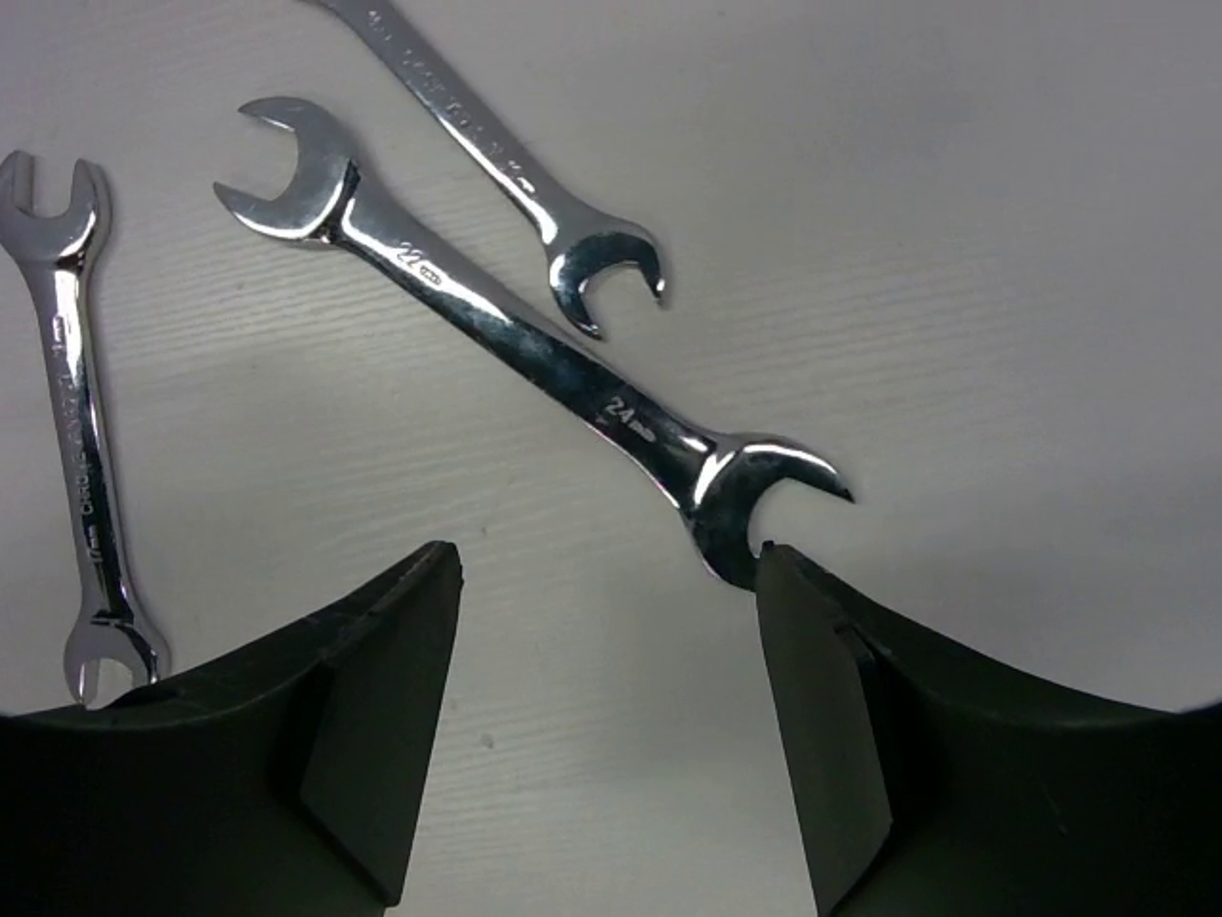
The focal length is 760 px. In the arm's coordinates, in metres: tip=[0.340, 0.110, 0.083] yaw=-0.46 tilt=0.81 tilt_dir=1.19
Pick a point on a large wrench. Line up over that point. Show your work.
Large wrench: at (715, 476)
Spot straight below the gripper: (629, 510)
Gap right in the image ≈ 0.026 m
Gap up in the image ≈ 0.012 m
Image right, in the arm's axes = (cos(yaw), sin(yaw)) = (cos(-0.46), sin(-0.46)) = (0.896, -0.444)
Image up, in the arm's axes = (-sin(yaw), cos(yaw)) = (0.444, 0.896)
Move = gap right × image right + gap up × image up = 0.026 × (0.896, -0.444) + 0.012 × (0.444, 0.896) = (0.029, -0.001) m
New position = tip + move = (0.340, 0.110) + (0.029, -0.001) = (0.369, 0.109) m
Distance to move = √(0.029² + (-0.001)²) = 0.029 m
Lined up to begin with (within 0.02 m)? 0.029 ≥ 0.02, so no
